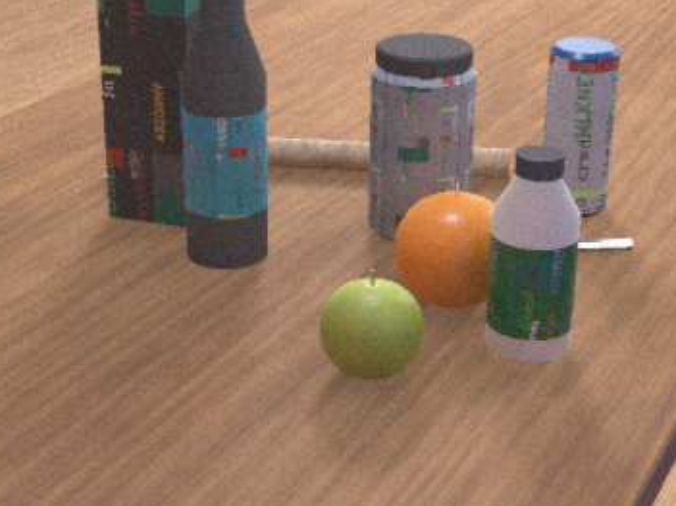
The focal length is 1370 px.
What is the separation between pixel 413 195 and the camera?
3.286 feet

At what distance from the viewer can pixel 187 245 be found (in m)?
0.998

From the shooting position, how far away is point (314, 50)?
4.926ft

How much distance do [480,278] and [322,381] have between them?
0.433 ft

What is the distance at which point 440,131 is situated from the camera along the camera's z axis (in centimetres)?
98.2

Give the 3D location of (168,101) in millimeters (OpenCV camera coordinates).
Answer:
(-126, -113, 1012)

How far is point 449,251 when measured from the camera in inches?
34.91

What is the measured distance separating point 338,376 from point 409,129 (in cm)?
22.0

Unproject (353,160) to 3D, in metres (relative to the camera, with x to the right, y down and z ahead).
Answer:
(0.013, -0.078, 1.150)

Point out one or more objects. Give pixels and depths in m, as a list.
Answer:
- can [582,116]: 1.038 m
- jar [418,124]: 0.978 m
- bottle [224,120]: 0.936 m

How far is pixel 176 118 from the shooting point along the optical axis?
1016 millimetres

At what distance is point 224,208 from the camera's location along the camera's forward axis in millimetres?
963

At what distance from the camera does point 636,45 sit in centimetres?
153.3
